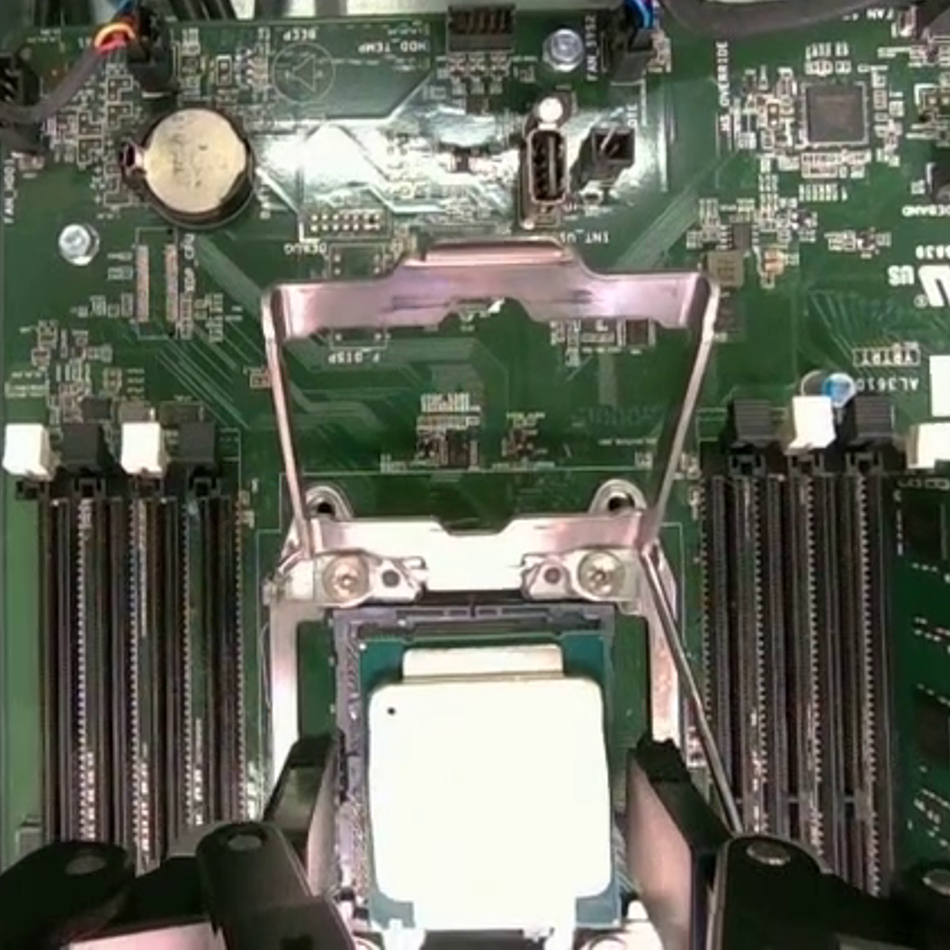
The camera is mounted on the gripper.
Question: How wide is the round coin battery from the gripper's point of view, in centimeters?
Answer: 2.4

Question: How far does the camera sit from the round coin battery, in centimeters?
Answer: 16.7

